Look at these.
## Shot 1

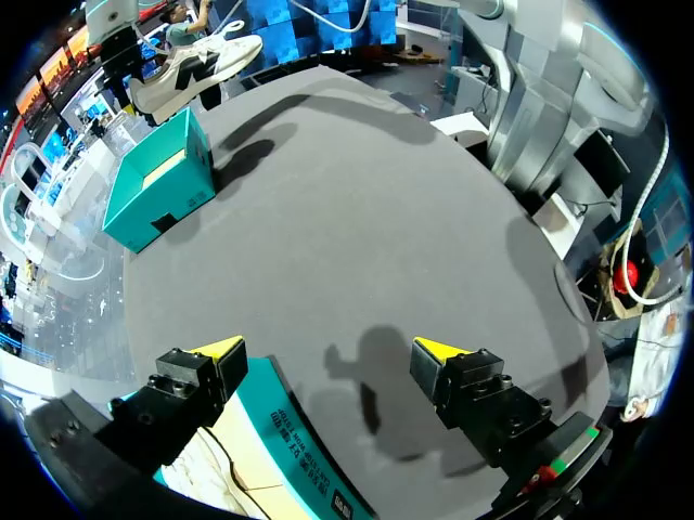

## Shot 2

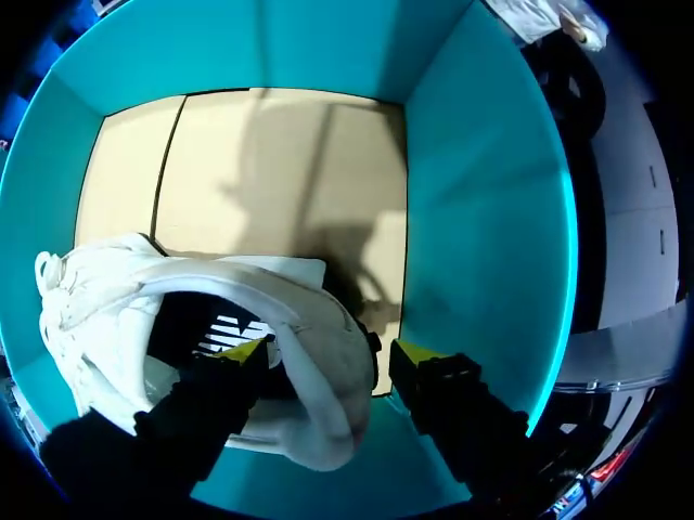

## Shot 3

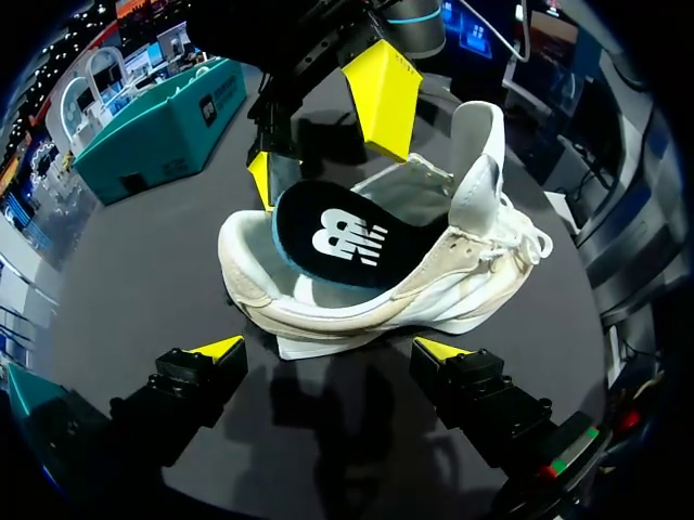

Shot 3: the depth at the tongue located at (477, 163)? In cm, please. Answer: ~7.3 cm.
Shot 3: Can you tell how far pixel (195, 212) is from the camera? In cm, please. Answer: ~26.3 cm.
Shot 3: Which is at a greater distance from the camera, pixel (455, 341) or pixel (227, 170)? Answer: Pixel (227, 170).
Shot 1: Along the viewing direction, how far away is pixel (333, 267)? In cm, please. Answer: ~38.8 cm.
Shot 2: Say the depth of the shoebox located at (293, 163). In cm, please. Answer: ~16.5 cm.
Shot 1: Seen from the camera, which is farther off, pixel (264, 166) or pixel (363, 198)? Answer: Pixel (264, 166).
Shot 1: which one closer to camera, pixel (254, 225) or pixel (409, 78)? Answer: Pixel (254, 225).
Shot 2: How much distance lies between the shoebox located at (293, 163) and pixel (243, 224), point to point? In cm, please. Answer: ~6.1 cm.
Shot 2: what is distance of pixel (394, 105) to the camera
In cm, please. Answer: ~17.7 cm.
